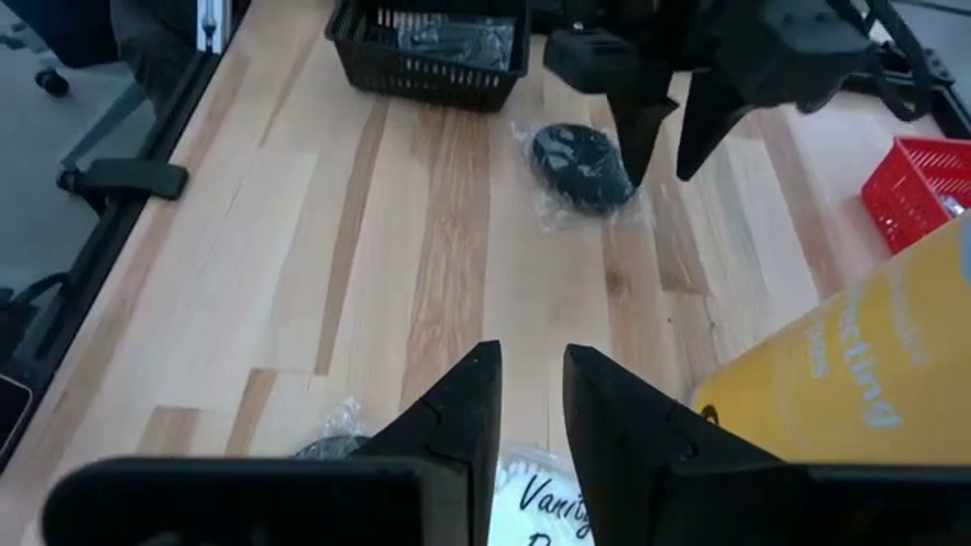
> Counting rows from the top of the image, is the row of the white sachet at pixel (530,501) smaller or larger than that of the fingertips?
The row number is larger for the white sachet at pixel (530,501).
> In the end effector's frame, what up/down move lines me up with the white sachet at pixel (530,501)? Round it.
It's 6 in down in the gripper's frame.
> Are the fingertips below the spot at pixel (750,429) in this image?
No.
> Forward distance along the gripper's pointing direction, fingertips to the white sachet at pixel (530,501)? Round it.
4 in along the approach axis.
